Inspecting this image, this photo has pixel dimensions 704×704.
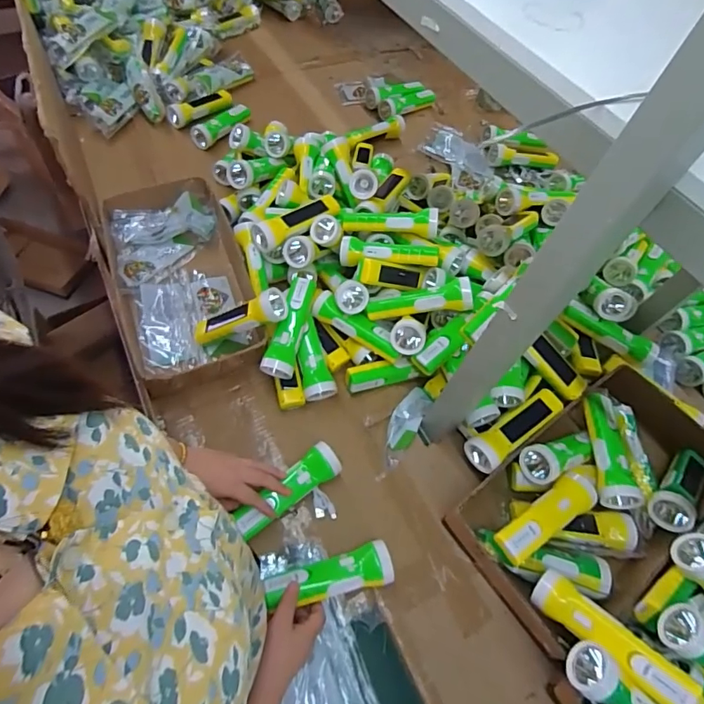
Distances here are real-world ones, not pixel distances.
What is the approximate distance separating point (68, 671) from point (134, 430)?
160mm

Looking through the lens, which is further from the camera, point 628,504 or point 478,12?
point 628,504

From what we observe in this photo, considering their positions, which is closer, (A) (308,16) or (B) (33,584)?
(B) (33,584)

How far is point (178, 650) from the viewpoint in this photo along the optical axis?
263 millimetres

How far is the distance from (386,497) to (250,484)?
9.06 inches

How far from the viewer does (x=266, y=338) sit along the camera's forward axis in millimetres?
765

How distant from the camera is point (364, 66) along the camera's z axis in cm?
139.5

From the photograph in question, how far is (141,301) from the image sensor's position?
831 mm

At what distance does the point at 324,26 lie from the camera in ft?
4.947

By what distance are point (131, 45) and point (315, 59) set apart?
0.536 metres

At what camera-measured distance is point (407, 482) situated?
0.775 metres

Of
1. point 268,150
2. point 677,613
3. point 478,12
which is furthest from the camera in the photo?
point 268,150

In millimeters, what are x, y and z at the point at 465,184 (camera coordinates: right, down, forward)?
(283, -425, 1166)

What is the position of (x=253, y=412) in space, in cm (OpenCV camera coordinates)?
(-16.9, 10.1, 78.4)

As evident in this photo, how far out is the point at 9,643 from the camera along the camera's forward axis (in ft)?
0.602

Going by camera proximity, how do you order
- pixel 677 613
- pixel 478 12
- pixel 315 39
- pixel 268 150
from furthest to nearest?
1. pixel 315 39
2. pixel 268 150
3. pixel 677 613
4. pixel 478 12

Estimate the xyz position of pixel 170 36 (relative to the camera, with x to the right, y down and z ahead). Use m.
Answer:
(-0.500, -0.867, 1.184)

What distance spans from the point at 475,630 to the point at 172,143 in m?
1.171

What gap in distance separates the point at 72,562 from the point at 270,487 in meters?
0.435

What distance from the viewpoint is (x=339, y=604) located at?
673 mm

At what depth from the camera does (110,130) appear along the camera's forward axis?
106.7 centimetres

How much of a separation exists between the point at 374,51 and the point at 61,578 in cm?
164.7

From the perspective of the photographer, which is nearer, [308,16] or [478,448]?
[478,448]
